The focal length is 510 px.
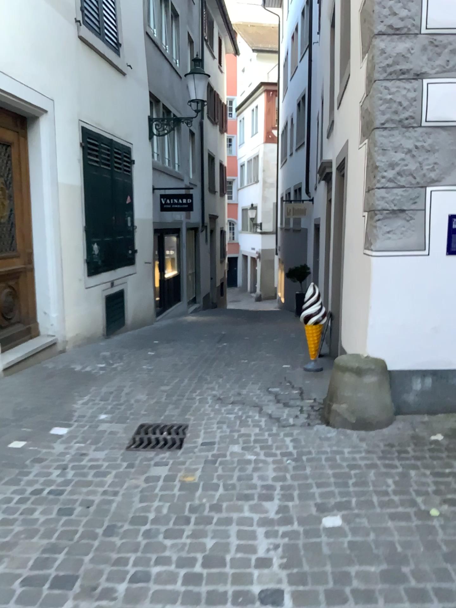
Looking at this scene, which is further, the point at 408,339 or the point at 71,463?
the point at 408,339

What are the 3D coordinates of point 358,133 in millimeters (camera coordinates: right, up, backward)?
(1064, 1328, -4109)

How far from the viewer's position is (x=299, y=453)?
312 centimetres

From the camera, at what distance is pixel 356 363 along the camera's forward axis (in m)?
3.59

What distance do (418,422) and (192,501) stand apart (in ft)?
5.83

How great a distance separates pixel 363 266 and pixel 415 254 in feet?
1.19

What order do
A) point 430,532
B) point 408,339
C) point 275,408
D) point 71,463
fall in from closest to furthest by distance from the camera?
point 430,532, point 71,463, point 408,339, point 275,408

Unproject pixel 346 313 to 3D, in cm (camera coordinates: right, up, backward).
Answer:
(109, -15, -464)

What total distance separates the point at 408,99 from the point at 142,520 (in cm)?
304

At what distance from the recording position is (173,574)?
6.60 feet

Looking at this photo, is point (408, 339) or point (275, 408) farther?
point (275, 408)

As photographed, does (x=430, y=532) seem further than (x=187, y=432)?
No

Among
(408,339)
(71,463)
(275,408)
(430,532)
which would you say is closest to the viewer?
(430,532)

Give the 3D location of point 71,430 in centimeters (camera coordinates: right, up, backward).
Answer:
(-111, -95, -364)

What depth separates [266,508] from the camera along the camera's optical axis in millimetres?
2496

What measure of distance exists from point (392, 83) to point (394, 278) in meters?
1.31

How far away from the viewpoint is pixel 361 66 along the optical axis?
396 cm

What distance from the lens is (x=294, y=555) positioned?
2.10m

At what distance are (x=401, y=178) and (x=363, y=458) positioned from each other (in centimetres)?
188

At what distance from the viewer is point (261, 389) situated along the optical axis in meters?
4.59

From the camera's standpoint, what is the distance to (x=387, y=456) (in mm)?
3018

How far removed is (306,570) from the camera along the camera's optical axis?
201cm

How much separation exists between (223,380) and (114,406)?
1.16m
